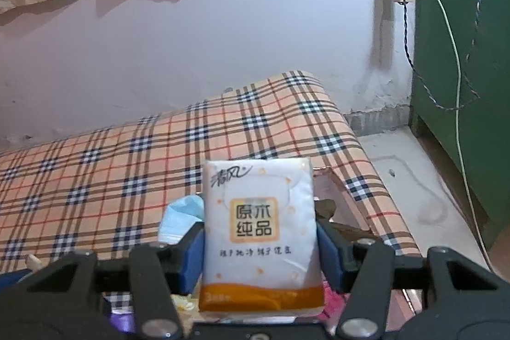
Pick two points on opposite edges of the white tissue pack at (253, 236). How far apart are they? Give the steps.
Physical size ≈ 4.3 cm
Edges: (206, 236), (316, 236)
Size in the image = 316 - 206 = 110 px
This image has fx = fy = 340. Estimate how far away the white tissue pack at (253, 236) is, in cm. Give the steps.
Distance from the camera = focal length × physical size / size in the image = 340 × 4.3 / 110 = 13.3 cm
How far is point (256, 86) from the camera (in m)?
0.681
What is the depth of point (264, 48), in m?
1.046
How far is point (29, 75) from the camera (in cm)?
99.4
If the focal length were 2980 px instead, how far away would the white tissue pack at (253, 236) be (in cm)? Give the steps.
Distance from the camera = focal length × physical size / size in the image = 2980 × 4.3 / 110 = 116.5 cm
